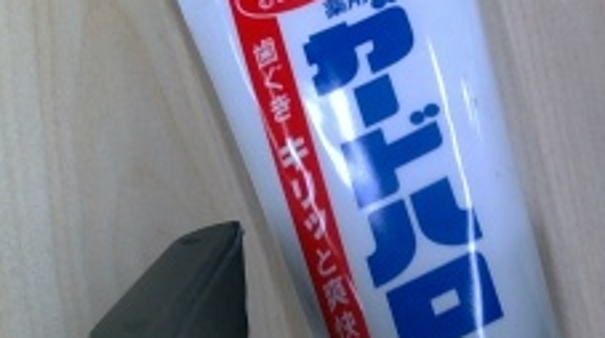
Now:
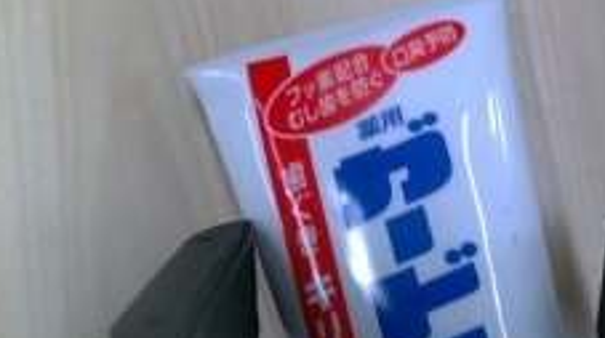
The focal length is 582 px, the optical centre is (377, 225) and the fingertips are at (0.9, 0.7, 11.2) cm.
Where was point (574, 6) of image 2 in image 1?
out of view
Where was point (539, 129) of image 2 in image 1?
[497, 21]
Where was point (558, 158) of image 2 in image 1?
[515, 49]
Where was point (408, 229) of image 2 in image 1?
[374, 95]
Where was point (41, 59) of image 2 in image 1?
out of view
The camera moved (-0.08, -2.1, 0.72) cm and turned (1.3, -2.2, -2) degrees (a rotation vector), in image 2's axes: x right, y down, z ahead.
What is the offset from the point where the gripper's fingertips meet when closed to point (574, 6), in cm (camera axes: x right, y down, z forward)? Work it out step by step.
Match in image 1: out of view, so can't triangulate
Estimated depth: about 12.1 cm
Right of the camera = (x - centre x) * depth / focal length = (574 - 377) * 12.1 / 582 = 4.1 cm
Down from the camera = (y - centre y) * depth / focal length = (6 - 225) * 12.1 / 582 = -4.6 cm
Offset = (right, down, depth) - fingertips = (4.1, -4.6, 12.1) - (0.9, 0.7, 11.2) = (3.2, -5.3, 0.9) cm
Would the fingertips close on that exact spot? no
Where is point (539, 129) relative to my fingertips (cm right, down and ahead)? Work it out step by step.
Match in image 1: (497, 21)
Lens distortion: small
With the camera's turn undone = (497, 21) rotated by (-1.3, 2.2, 2) degrees = (526, 39)
Parallax in y = 39 - 129 = -90 px
Pixels from centre = 39 - 225 = -186 px
Depth = (focal length * move down - pixels from centre * move ahead) / parallax = (582 * (-2.1) - (-186) * 0.72) / (-90) = (-1222.2 - (-133.92)) / (-90) = -1088.28 / (-90) = 12.1 cm
Right of the camera = (x - centre x) * depth / focal length = (539 - 377) * 12.1 / 582 = 3.4 cm
Down from the camera = (y - centre y) * depth / focal length = (129 - 225) * 12.1 / 582 = -2.0 cm
Offset = (right, down, depth) - fingertips = (3.4, -2.0, 12.1) - (0.9, 0.7, 11.2) = (2.5, -2.7, 0.9) cm
Would the fingertips close on that exact spot? no
